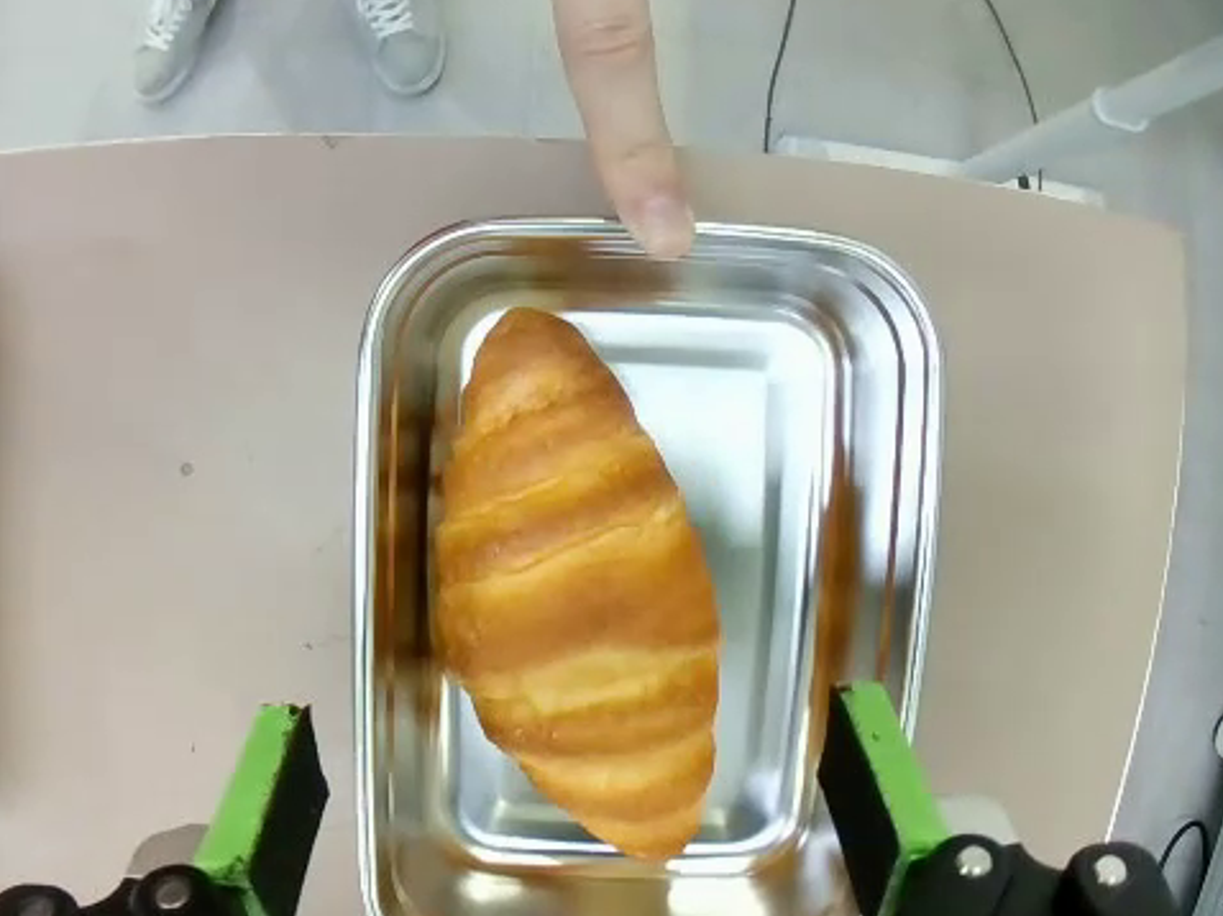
- What's the distance from my viewpoint to the bread @ column 571, row 576? (in metres) Tell me briefly.
- 0.205 metres from the camera.
- What would you say the width of the bread @ column 571, row 576 is? (in metres) Tell me briefly.
- Close to 0.066 metres.
- Work out how far the container @ column 402, row 679 is from the camera's viewpoint. (in metres) Tell me briefly.
- 0.221 metres.
